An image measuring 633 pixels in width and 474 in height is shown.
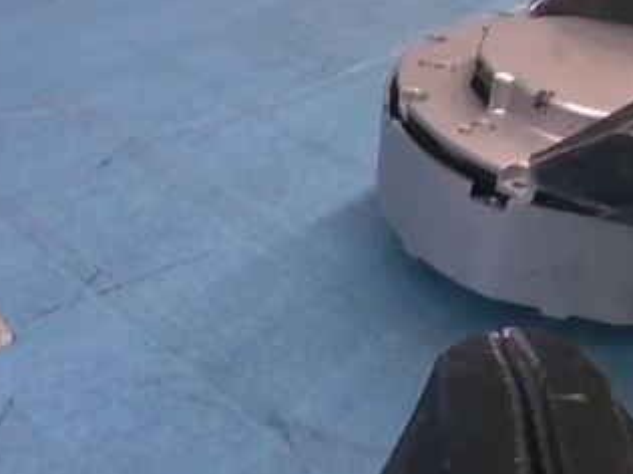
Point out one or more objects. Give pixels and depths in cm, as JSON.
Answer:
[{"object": "housing", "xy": [539, 246], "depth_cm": 15.4}]

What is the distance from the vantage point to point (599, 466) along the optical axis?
0.213ft

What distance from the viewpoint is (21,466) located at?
0.490 ft

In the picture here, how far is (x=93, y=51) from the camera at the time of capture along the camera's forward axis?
29.3cm

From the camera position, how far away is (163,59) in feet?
0.941

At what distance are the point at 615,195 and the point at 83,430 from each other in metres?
0.108

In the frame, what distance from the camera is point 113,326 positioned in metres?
0.179

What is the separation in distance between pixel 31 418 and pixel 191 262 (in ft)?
0.179

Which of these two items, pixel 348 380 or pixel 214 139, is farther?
pixel 214 139

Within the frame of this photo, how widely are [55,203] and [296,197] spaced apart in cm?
6.3

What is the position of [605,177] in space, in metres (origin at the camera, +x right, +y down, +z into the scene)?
(0.049, -0.010, 0.130)

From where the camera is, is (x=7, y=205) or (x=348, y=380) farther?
(x=7, y=205)

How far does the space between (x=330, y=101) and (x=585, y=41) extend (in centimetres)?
9.9

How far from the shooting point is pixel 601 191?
0.132 metres

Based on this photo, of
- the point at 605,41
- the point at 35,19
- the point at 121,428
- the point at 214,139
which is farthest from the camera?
the point at 35,19

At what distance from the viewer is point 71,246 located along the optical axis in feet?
0.669

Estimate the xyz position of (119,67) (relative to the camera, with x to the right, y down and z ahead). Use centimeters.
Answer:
(-6.5, -5.6, 28.2)

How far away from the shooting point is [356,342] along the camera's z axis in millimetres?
172
